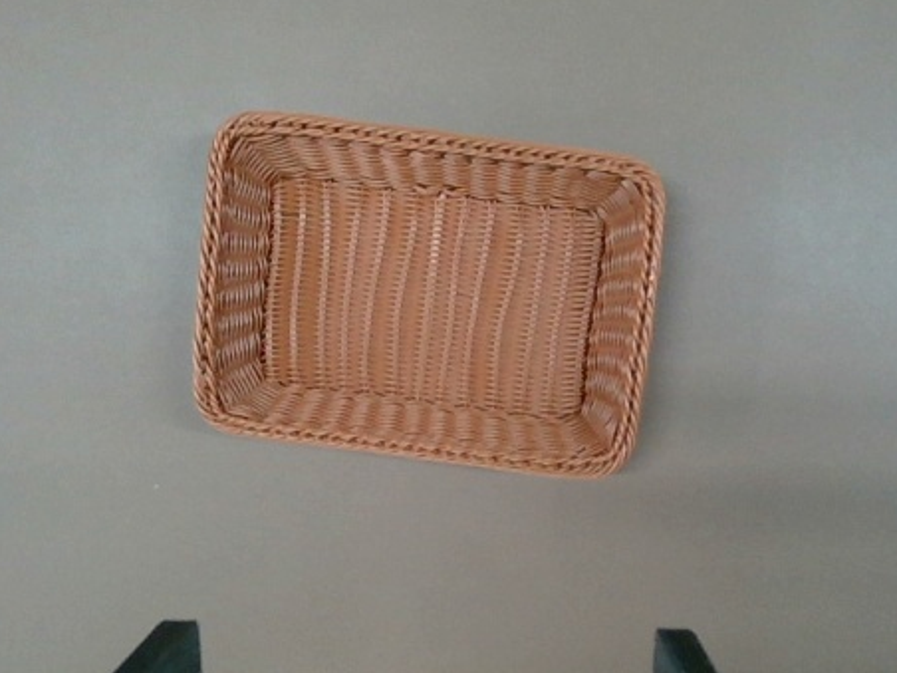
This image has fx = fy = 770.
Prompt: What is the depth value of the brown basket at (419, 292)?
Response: Roughly 63.8 cm from the viewpoint.

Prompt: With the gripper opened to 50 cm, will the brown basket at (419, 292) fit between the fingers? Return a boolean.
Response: True

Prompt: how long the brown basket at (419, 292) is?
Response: It's 33.9 cm long.

